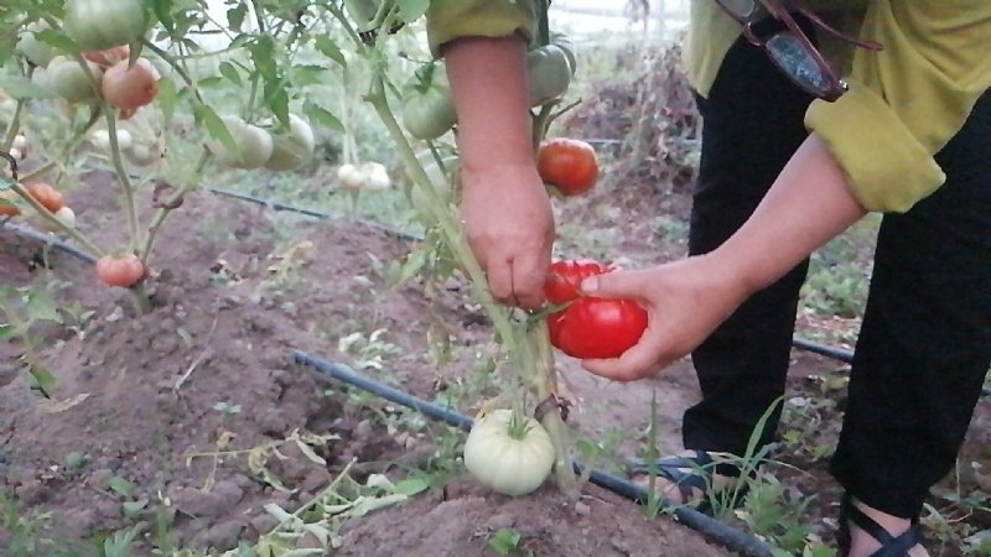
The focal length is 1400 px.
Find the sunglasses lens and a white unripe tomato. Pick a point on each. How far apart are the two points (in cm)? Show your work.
Sunglasses lens: at (799, 63), depth ≈ 119.8 cm
White unripe tomato: at (509, 453), depth ≈ 130.5 cm
Difference across the image ≈ 42.6 cm
Depth difference = 130.5 − 119.8 = 10.7 cm
Straight-line distance = √(difference across the image² + depth difference²) = √(42.6² + 10.7²) = 43.9 cm
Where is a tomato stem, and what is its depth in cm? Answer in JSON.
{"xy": [499, 315], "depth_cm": 128.9}
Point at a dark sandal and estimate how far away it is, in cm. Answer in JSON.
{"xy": [690, 477], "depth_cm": 159.6}
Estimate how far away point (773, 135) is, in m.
1.53
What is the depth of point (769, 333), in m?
1.61
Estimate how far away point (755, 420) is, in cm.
165.0
